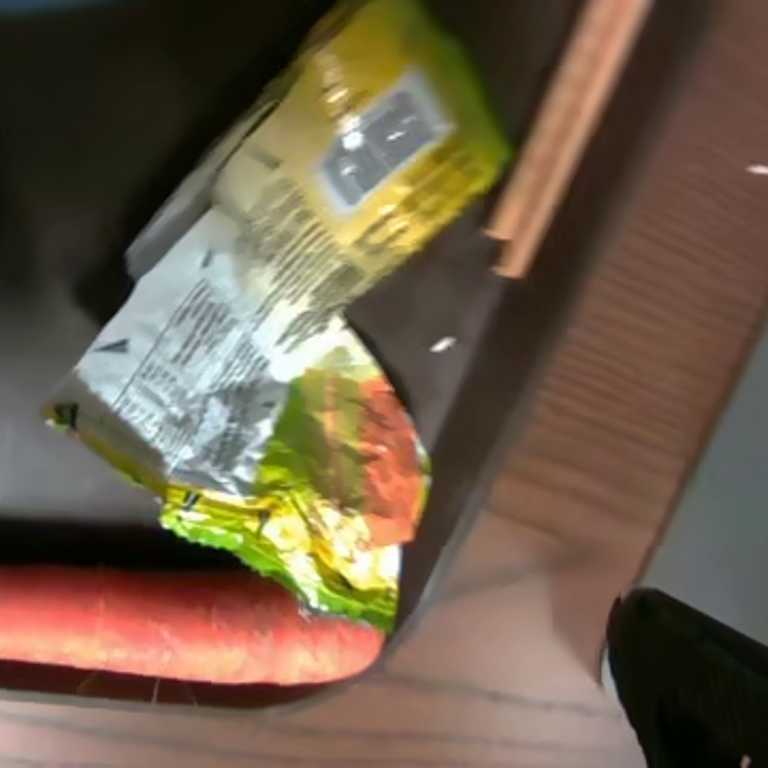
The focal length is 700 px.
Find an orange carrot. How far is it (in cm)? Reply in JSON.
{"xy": [210, 628], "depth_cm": 16.1}
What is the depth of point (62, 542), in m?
0.170
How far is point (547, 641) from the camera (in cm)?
25.2
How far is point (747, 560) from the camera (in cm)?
22.9
